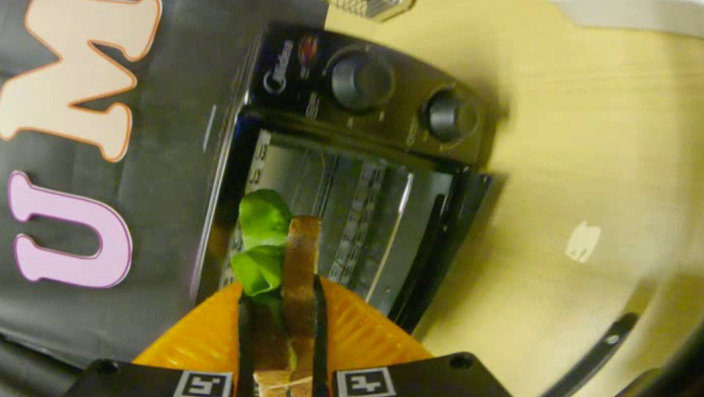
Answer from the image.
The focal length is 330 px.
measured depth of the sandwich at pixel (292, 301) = 12.4 centimeters
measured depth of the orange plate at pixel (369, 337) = 10.0 centimeters
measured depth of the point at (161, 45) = 49.5 centimeters
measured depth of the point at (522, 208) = 23.2 centimeters
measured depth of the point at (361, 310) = 11.7 centimeters
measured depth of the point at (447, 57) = 31.6 centimeters
